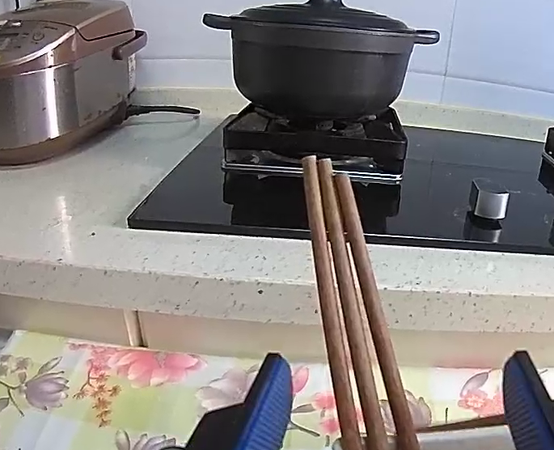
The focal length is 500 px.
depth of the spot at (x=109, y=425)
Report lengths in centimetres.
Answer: Depth: 35.9 centimetres.
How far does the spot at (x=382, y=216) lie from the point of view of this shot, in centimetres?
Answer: Its depth is about 48.2 centimetres.
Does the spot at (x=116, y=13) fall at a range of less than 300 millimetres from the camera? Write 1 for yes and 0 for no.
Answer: 0
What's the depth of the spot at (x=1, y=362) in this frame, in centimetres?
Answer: Approximately 41.7 centimetres.
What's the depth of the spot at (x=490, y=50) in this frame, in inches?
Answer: Roughly 32.6 inches.
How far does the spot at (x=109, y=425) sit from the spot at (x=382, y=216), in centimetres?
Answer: Roughly 31.6 centimetres in a straight line.
